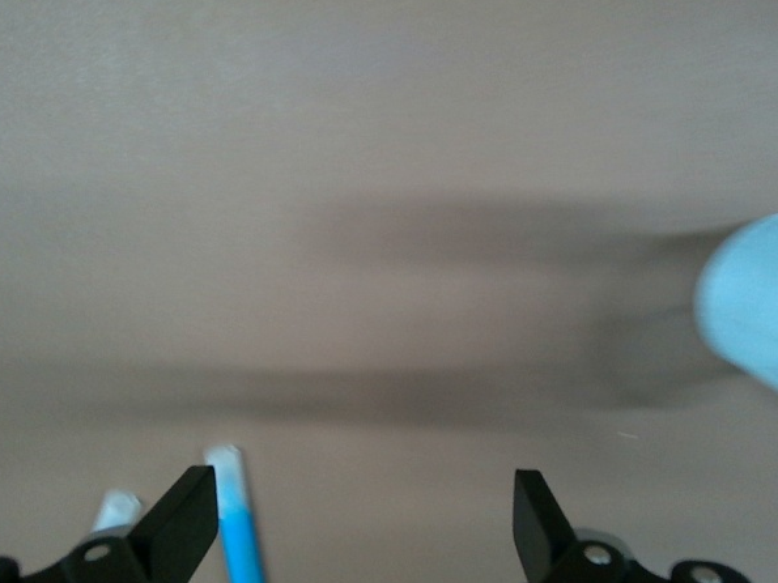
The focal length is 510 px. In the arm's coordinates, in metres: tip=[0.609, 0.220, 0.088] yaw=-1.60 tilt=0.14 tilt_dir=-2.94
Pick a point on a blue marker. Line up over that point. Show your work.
Blue marker: at (237, 524)
Where the gripper would land: (374, 371)
Offset right in the picture ≈ -0.075 m
Offset up in the picture ≈ -0.083 m
Picture right, in the arm's axes = (cos(yaw), sin(yaw)) = (cos(-1.60), sin(-1.60)) = (-0.029, -1.000)
Picture up, in the arm's axes = (-sin(yaw), cos(yaw)) = (1.000, -0.029)
Move = offset right × picture right + offset up × picture up = -0.075 × (-0.029, -1.000) + (-0.083) × (1.000, -0.029) = (-0.081, 0.077) m
Target = tip + move = (0.609, 0.220) + (-0.081, 0.077) = (0.528, 0.297) m
Distance to move = √((-0.081)² + 0.077²) = 0.112 m
Lined up before moving (within 0.02 m)? 0.112 ≥ 0.02, so no
